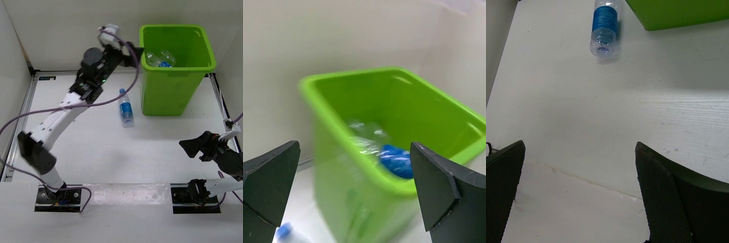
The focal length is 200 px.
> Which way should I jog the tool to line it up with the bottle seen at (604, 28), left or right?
right
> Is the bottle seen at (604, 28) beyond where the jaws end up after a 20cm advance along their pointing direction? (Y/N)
Y
